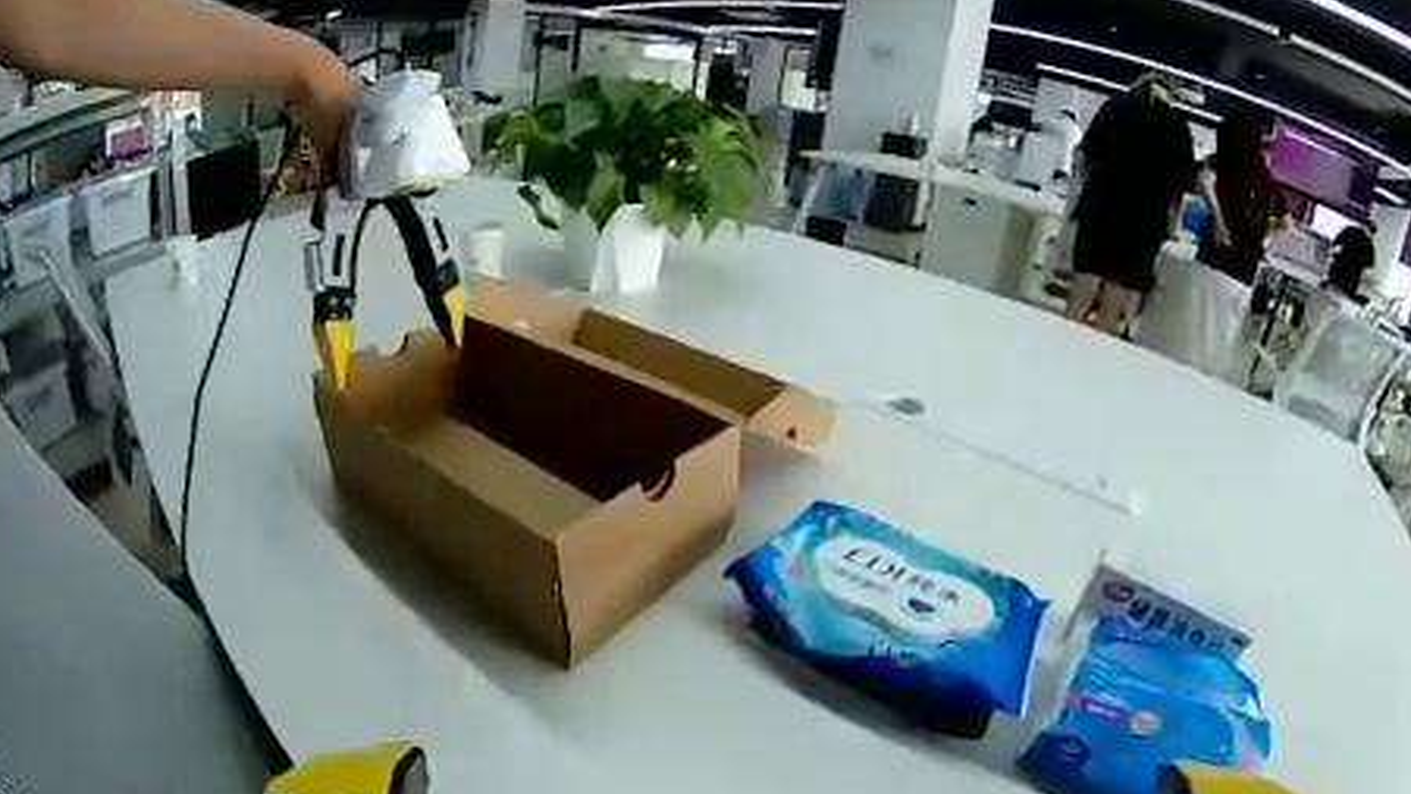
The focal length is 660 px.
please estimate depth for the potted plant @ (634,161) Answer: Looks like 0.747 meters.
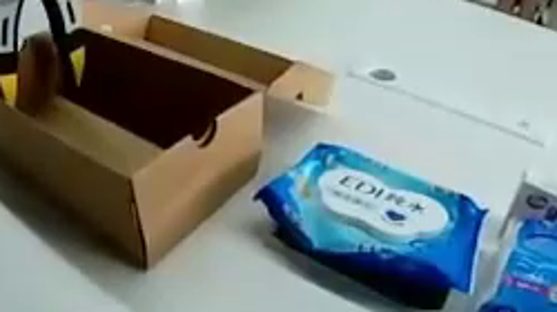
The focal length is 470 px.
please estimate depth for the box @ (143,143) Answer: Looks like 0.465 meters.
